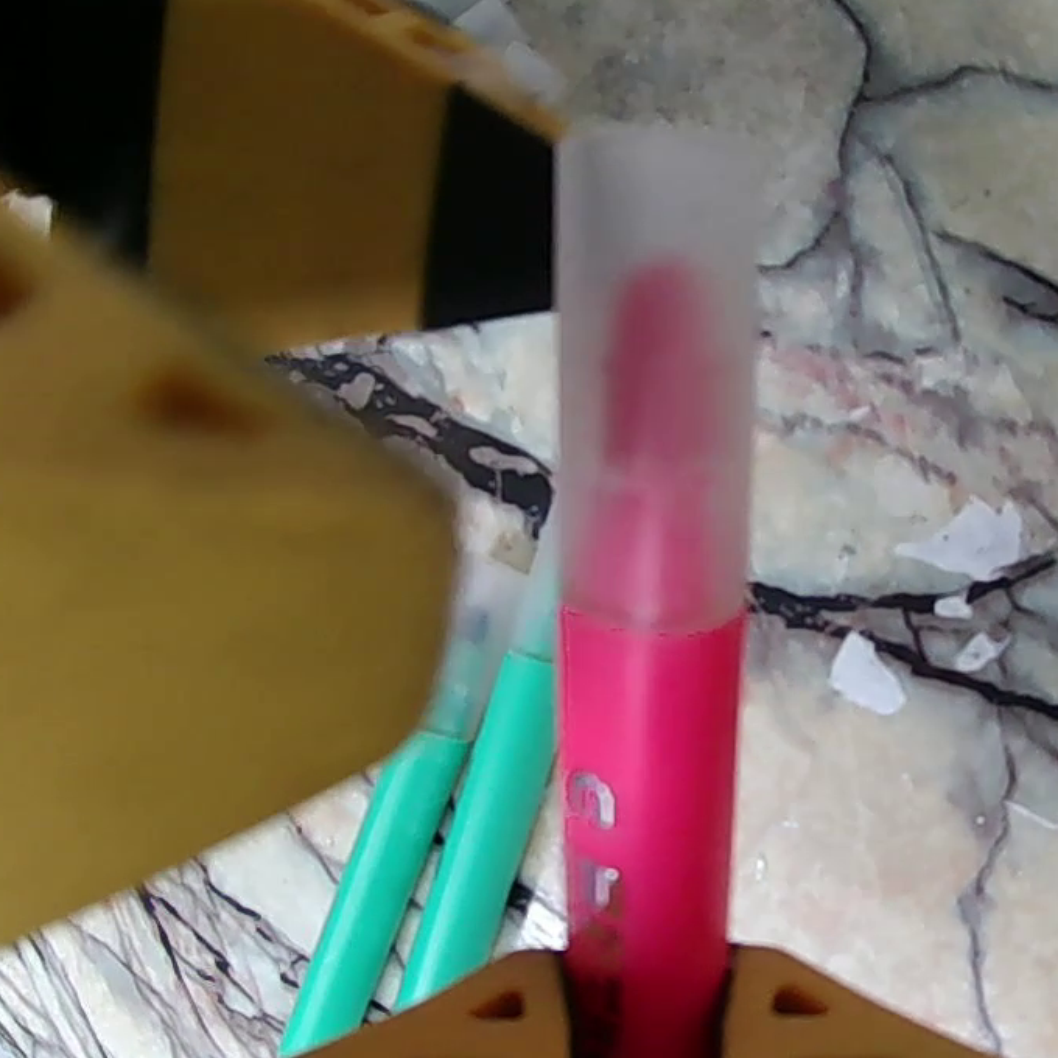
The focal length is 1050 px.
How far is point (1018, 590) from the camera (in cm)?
17.0
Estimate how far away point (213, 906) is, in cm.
21.9
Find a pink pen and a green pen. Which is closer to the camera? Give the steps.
Pink pen: at (657, 212), depth ≈ 7.0 cm
Green pen: at (511, 760), depth ≈ 18.7 cm
Depths: 7.0 < 18.7
Closer: pink pen
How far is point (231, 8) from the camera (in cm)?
10.5
